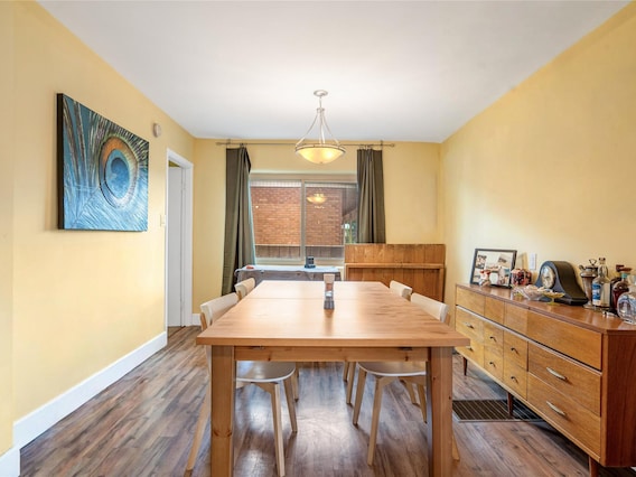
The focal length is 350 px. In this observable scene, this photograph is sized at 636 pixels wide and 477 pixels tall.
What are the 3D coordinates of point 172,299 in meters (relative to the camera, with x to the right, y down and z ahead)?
(-1.99, 0.84, 4.91)

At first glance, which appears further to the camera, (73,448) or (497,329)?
(497,329)

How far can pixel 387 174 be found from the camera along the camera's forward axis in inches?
193

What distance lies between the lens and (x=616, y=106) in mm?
1985

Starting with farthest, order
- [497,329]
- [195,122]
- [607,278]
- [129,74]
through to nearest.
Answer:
[195,122] → [129,74] → [497,329] → [607,278]

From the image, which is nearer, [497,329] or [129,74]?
[497,329]

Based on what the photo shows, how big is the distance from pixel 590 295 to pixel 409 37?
79.6 inches

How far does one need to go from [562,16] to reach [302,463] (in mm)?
3006

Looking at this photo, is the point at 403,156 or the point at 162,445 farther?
the point at 403,156

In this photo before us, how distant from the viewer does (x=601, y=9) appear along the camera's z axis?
199 centimetres

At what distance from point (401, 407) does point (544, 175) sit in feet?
6.76

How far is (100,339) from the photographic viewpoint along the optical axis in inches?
112

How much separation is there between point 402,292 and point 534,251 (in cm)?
115

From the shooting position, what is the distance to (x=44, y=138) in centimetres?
225

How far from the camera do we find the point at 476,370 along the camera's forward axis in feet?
10.8

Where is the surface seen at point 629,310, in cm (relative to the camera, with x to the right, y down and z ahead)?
(155, 36, 168)

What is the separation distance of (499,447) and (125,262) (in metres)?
3.21

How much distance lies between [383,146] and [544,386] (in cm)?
365

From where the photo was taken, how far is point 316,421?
7.60 ft

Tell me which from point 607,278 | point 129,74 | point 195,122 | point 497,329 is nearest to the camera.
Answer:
point 607,278

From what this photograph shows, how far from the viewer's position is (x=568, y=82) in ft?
7.86

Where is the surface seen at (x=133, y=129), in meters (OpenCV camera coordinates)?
(-1.69, -1.01, 3.30)

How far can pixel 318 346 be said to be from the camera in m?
1.47
